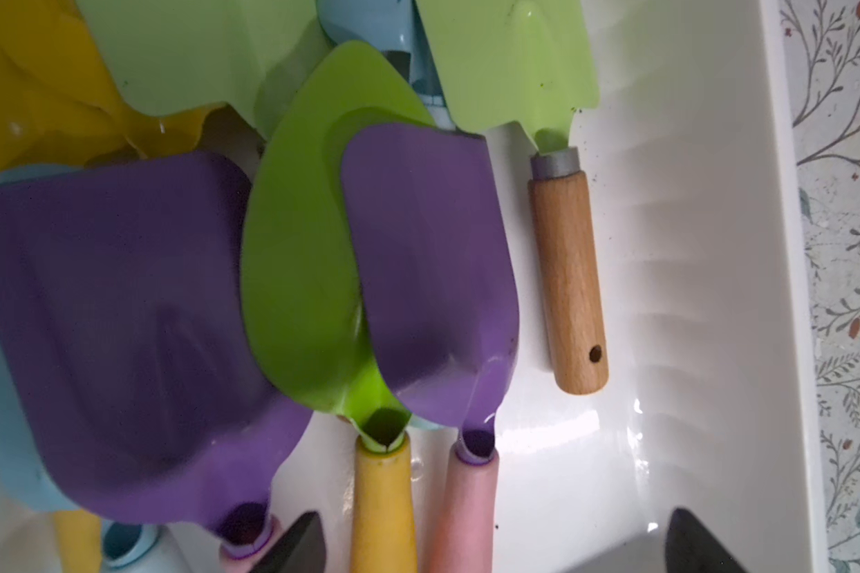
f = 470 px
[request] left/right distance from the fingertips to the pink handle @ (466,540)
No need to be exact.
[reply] Close to 9 mm left.
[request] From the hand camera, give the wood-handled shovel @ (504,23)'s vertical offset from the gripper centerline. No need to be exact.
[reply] Looks like 87 mm up.
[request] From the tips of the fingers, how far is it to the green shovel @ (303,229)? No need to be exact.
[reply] The fingertips are 84 mm from the green shovel @ (303,229).
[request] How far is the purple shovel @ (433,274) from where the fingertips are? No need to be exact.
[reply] 64 mm from the fingertips.
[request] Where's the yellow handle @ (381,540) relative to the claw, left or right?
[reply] I'd say left.
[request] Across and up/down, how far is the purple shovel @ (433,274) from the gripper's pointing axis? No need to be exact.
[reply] The sideways and vertical offset from the gripper's axis to the purple shovel @ (433,274) is 17 mm left and 27 mm up.
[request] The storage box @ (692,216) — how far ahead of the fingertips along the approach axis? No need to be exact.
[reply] Around 93 mm to go.
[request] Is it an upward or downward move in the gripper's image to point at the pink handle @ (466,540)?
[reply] Down, toward the pink handle @ (466,540).
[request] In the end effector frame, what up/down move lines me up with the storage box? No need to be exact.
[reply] The storage box is 29 mm up.
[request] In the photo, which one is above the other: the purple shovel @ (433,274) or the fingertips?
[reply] The purple shovel @ (433,274) appears above the fingertips in the photo.
